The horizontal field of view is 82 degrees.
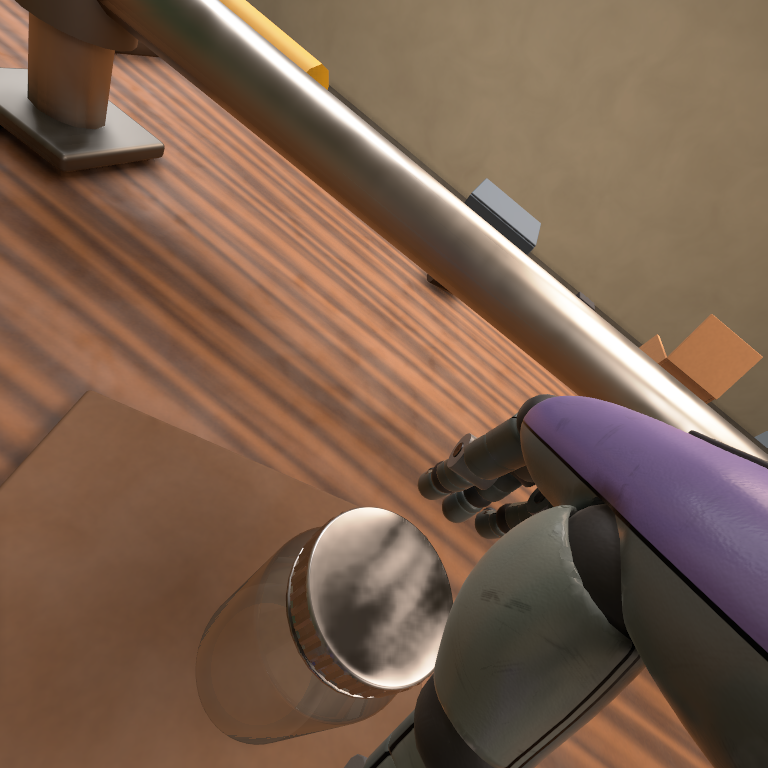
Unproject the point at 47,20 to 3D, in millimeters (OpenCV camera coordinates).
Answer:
(-251, -272, 327)

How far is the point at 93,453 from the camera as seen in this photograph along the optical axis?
242 mm

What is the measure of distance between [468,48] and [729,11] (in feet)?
5.629

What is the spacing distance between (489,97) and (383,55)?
3.156 feet

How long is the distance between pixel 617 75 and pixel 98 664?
4295 mm

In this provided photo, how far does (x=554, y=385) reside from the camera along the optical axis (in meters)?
0.654

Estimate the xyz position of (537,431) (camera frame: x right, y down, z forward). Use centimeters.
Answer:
(3.8, 1.2, 10.8)

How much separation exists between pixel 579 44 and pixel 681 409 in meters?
4.005

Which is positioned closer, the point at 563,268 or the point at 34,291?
the point at 34,291

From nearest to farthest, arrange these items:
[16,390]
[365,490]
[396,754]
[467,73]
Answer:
1. [396,754]
2. [16,390]
3. [365,490]
4. [467,73]

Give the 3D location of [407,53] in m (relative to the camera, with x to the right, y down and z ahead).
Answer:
(0.193, -2.715, 3.601)

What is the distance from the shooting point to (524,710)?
73 mm

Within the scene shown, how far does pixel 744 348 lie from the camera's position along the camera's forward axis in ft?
2.485

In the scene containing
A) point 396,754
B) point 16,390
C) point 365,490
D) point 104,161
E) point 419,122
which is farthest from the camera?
point 419,122

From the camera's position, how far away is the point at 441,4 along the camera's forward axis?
336.4 cm

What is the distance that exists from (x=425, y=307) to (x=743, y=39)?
3.978 metres

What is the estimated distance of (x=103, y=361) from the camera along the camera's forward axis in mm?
297

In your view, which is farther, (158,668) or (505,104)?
(505,104)

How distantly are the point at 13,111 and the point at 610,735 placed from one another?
2.259ft

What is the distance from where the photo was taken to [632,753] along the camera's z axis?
0.330m

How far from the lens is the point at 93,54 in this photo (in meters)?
0.363

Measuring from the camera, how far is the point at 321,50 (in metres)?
3.799

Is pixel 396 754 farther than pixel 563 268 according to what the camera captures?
No
